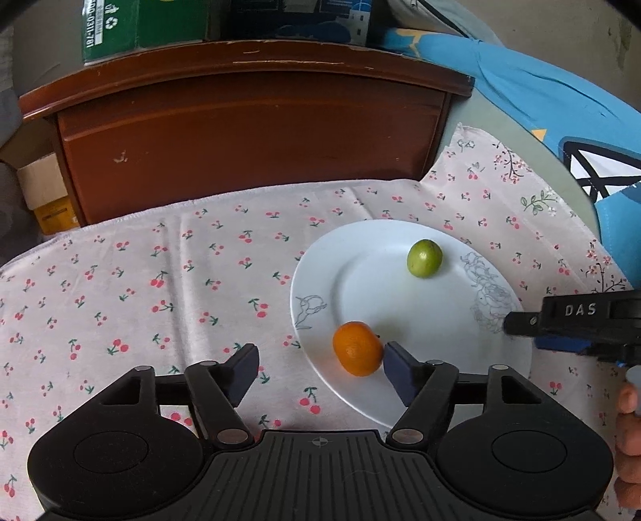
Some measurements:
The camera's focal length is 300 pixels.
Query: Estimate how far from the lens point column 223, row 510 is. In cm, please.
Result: 3.8 cm
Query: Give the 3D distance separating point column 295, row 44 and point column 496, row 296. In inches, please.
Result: 11.1 in
